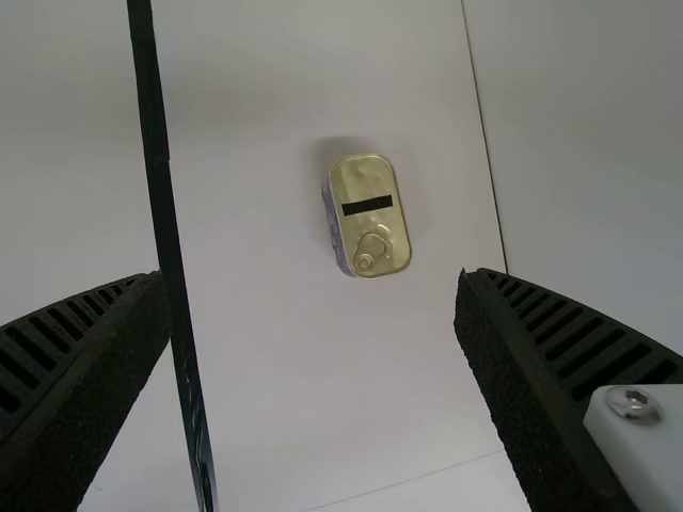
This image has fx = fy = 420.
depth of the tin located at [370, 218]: 34 centimetres
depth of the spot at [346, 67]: 40 centimetres
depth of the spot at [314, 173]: 38 centimetres
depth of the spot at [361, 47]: 40 centimetres
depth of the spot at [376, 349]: 38 centimetres
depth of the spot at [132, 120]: 35 centimetres
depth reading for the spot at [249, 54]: 37 centimetres
